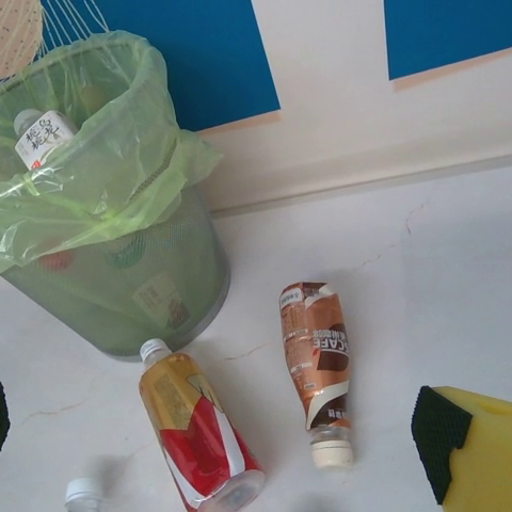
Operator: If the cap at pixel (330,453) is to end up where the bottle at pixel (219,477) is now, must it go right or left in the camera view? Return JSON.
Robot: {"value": "left"}
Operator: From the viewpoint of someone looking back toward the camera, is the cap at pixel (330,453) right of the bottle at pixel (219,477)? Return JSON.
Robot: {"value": "no"}
